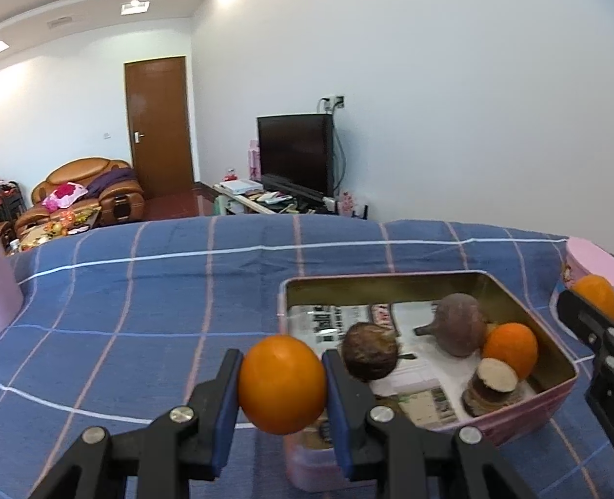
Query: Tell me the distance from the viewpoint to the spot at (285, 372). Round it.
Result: That's 9 centimeters.
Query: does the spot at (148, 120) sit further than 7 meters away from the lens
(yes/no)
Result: No.
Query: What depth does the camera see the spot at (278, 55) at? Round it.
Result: Somewhere near 184 centimeters.
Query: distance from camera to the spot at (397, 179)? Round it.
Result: Maybe 133 centimeters.
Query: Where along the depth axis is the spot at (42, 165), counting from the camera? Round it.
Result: Around 265 centimeters.
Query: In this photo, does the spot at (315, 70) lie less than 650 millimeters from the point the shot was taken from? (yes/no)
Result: No.
